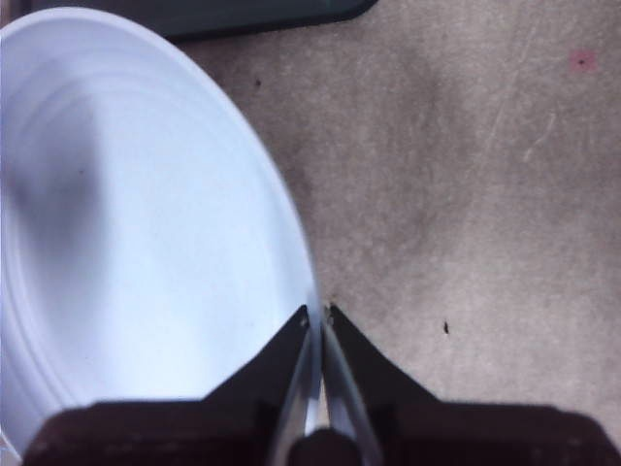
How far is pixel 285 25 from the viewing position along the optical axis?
9.37 inches

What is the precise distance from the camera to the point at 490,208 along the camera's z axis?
0.669 feet

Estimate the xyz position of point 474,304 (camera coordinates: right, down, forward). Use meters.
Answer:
(0.074, 0.034, 0.207)

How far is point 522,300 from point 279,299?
11.5 centimetres

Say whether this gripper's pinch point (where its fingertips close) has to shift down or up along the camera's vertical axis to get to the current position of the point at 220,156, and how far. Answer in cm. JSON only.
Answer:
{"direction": "up", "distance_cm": 5.7}

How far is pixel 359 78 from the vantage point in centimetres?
22.6

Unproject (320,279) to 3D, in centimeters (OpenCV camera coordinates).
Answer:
(0.1, 2.6, 23.6)

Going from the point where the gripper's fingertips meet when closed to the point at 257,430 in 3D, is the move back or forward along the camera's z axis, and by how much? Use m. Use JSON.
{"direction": "back", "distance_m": 0.063}

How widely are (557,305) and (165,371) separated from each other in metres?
0.17

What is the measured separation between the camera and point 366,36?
0.23 metres

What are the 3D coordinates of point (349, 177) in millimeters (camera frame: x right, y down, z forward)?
(17, -29, 229)

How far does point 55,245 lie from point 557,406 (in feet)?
0.79

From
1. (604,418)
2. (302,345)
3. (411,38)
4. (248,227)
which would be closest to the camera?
(302,345)

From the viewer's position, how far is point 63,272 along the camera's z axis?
8.10 inches

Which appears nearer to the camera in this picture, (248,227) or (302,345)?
(302,345)

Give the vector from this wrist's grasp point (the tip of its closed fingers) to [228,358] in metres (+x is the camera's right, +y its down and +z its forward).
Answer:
(-0.037, 0.021, 0.052)

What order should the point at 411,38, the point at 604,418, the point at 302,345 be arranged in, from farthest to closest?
the point at 411,38, the point at 604,418, the point at 302,345

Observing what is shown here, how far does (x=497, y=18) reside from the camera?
7.96 inches

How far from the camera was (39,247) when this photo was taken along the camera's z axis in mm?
207

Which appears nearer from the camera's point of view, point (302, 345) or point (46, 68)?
point (302, 345)

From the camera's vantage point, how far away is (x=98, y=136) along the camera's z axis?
183mm

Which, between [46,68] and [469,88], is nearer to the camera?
[46,68]

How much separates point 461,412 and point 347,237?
173 millimetres

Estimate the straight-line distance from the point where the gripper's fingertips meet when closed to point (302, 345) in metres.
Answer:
0.02

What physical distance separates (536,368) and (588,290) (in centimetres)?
4.1

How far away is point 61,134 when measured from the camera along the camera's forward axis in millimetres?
188

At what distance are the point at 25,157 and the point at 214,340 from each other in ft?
0.39
